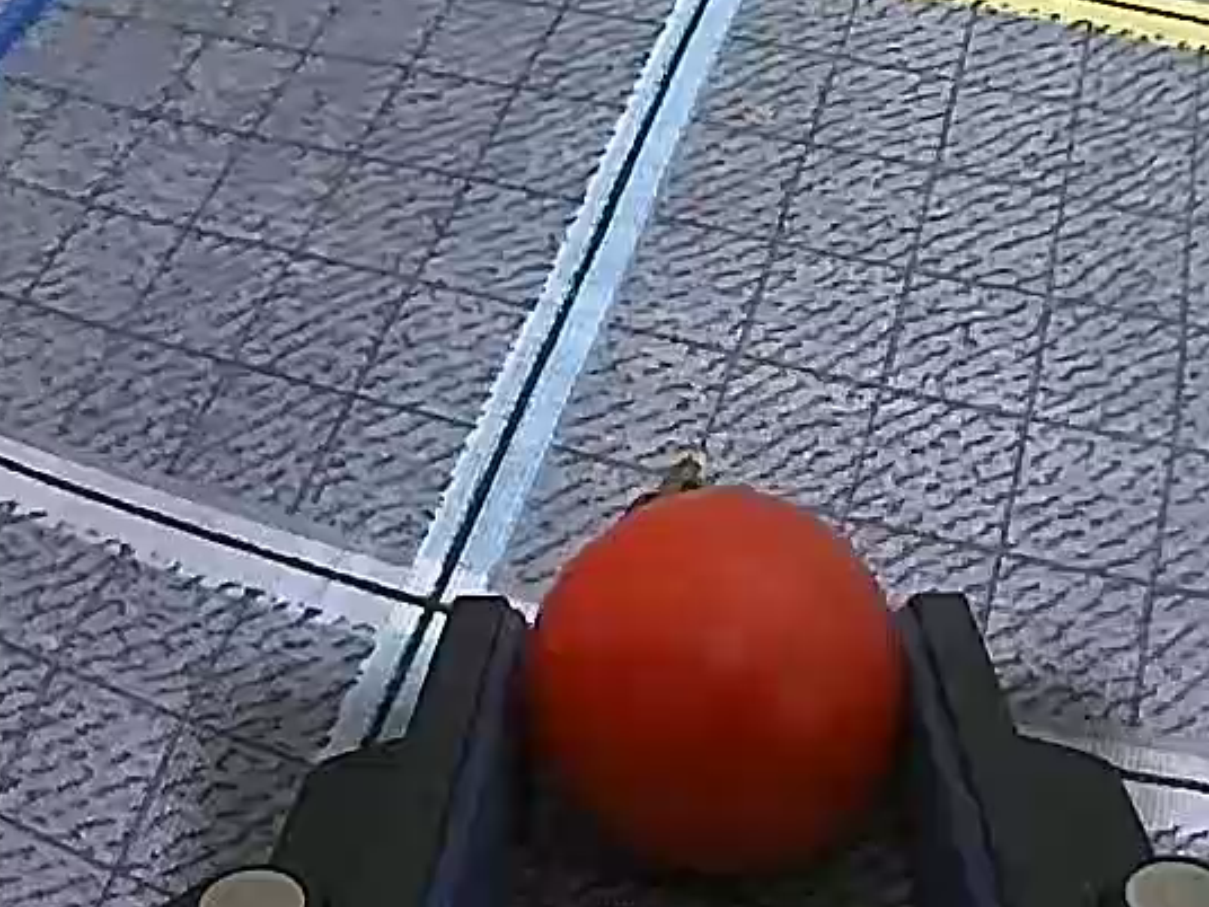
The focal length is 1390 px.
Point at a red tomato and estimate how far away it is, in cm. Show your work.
Pixel: (711, 650)
Edges: (586, 546), (856, 815)
Span in pixels = √((856 - 586)² + (815 - 546)²) = 381 px
Actual span ≈ 3.0 cm
Depth = focal length · actual span / span in pixels = 1390 · 3.0 / 381 = 10.9 cm
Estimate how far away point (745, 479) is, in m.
0.14
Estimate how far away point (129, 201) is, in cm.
17.0
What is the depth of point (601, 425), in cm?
14.7
